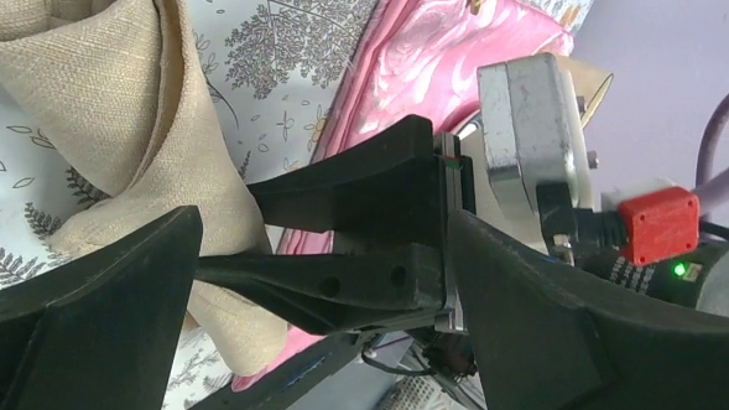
Q1. Lateral offset direction of the beige napkin at 73,13 relative to the TCP: left or right? Reply in plain English.
A1. The beige napkin at 73,13? left.

Q2. How far does the beige napkin at 73,13 lie from the point of view of this shot? [millimeters] Reply in plain English.
A2. Looks like 147 millimetres.

